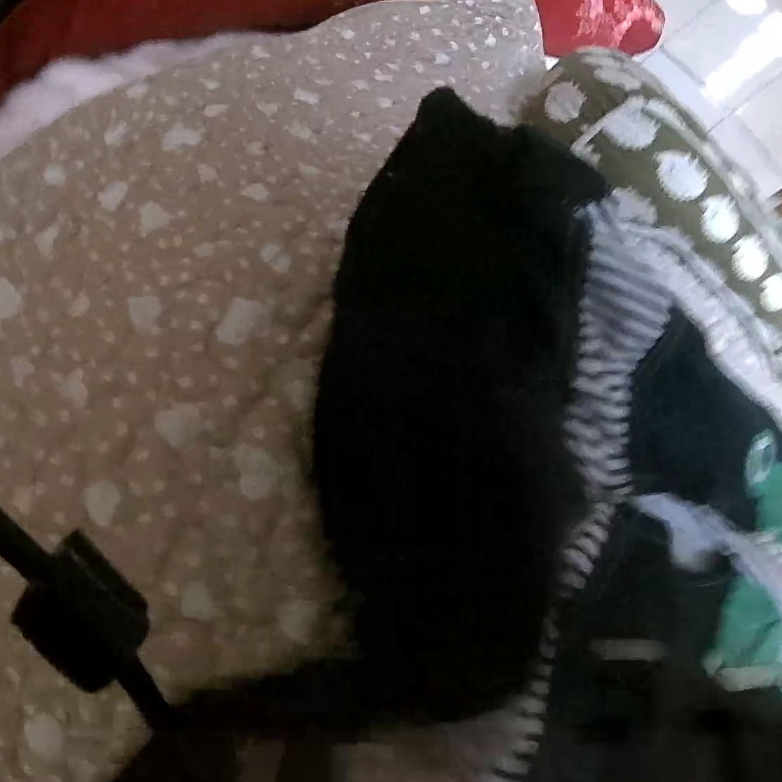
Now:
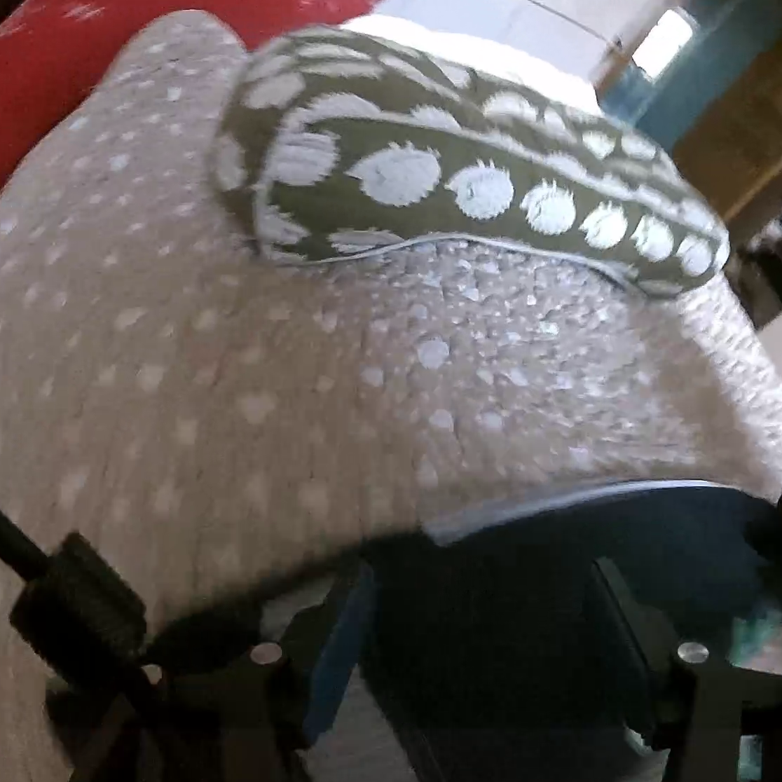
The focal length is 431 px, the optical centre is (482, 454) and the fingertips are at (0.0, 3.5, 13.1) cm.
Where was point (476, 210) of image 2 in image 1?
[709, 231]
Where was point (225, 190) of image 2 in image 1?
[551, 119]
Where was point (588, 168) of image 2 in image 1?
out of view
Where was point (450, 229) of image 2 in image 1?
[687, 233]
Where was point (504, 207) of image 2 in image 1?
[726, 239]
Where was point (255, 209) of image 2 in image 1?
[575, 141]
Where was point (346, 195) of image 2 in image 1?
[645, 169]
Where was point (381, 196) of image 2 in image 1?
[665, 183]
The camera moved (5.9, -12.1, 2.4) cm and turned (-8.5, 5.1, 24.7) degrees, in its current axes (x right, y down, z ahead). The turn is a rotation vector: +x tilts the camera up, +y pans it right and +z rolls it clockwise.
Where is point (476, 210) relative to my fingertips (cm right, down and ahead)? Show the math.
Same point in image 1: (709, 231)
Lens distortion: too large to triangulate
Estimated depth ≈ 21.2 cm
Right of the camera ≈ -0.3 cm
Down from the camera ≈ -13.6 cm
From the fingertips = (right, down, depth) − fingertips = (-0.3, -13.6, 21.2) − (0.0, 3.5, 13.1) = (-0.3, -17.1, 8.1) cm
Between the fingers? no
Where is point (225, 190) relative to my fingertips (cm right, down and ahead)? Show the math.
Same point in image 1: (551, 119)
Lens distortion: too large to triangulate
Estimated depth ≈ 17.2 cm
Right of the camera ≈ -14.1 cm
Down from the camera ≈ -14.5 cm
From the fingertips = (right, down, depth) − fingertips = (-14.1, -14.5, 17.2) − (0.0, 3.5, 13.1) = (-14.1, -18.0, 4.1) cm
Between the fingers? no
